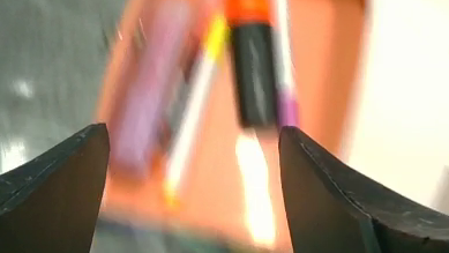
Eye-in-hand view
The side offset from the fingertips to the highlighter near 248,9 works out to 3 cm to the right.
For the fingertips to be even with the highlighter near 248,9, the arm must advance 14 cm.
